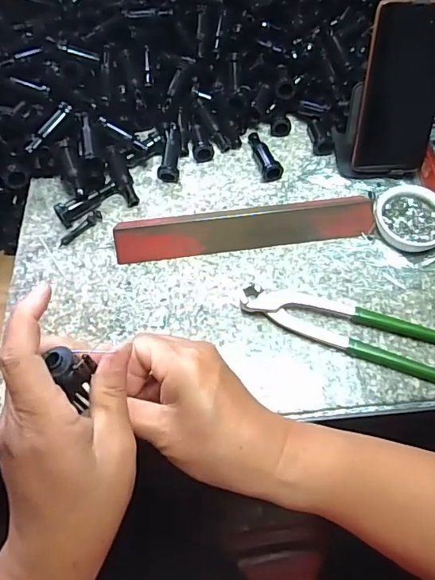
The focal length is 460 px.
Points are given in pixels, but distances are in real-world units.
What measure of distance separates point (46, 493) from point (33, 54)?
47.0cm

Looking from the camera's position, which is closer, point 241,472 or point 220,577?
point 241,472

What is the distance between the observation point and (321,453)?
0.943 feet

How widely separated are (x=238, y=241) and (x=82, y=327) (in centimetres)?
16.8

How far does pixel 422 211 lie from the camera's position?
467 mm

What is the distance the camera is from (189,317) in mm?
438

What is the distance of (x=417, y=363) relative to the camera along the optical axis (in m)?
0.40

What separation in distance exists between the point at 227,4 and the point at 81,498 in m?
0.53

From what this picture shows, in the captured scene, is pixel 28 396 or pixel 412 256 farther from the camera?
pixel 412 256

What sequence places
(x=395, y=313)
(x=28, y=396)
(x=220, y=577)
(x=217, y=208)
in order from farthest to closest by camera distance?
1. (x=220, y=577)
2. (x=217, y=208)
3. (x=395, y=313)
4. (x=28, y=396)

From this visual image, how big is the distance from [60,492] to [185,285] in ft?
0.79

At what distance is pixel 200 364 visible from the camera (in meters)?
0.29

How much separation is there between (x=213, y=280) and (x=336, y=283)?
12.1 cm

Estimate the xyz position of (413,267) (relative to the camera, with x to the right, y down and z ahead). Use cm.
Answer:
(19.6, -2.3, 45.0)

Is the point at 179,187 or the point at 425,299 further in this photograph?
the point at 179,187

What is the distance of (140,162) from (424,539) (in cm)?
43.1

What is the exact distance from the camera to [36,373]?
23.4cm

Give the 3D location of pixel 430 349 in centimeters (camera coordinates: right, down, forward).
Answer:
(19.3, 5.3, 41.4)

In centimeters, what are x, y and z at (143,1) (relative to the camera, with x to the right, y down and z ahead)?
(-8.8, -34.1, 51.0)

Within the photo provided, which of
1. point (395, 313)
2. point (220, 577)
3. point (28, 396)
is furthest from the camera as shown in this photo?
point (220, 577)

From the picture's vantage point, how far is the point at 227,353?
422 mm

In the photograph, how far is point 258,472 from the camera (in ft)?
0.91

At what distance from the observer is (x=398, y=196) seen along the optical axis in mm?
467
